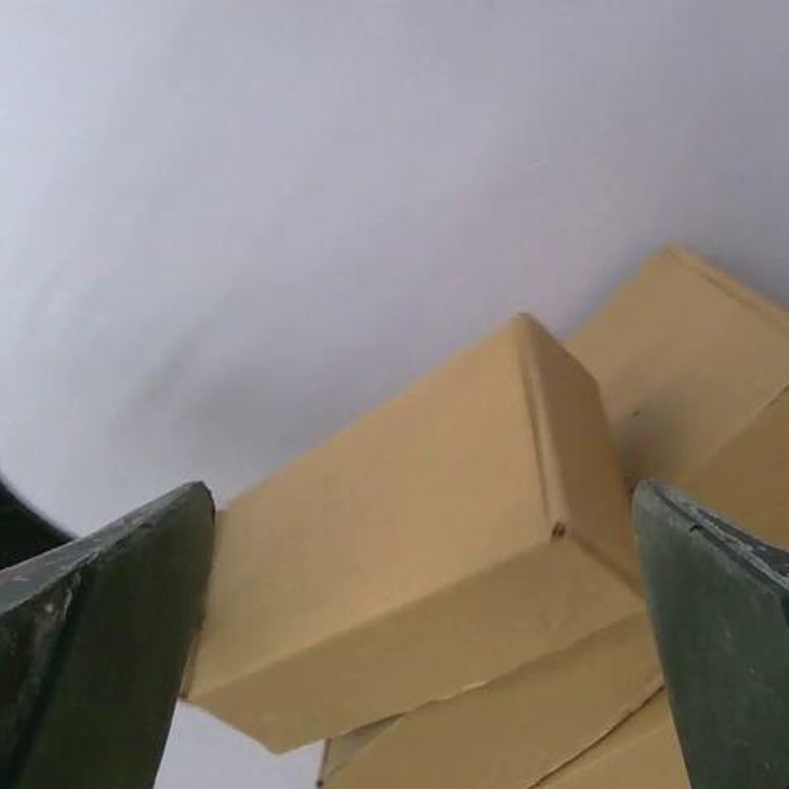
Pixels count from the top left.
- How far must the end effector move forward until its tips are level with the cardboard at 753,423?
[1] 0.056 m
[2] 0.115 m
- [1]
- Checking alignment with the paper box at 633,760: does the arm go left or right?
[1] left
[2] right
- [2]
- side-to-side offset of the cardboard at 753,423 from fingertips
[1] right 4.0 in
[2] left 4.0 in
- [1]
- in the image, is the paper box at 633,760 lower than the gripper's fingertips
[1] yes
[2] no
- [1]
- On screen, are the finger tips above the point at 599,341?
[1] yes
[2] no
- [2]
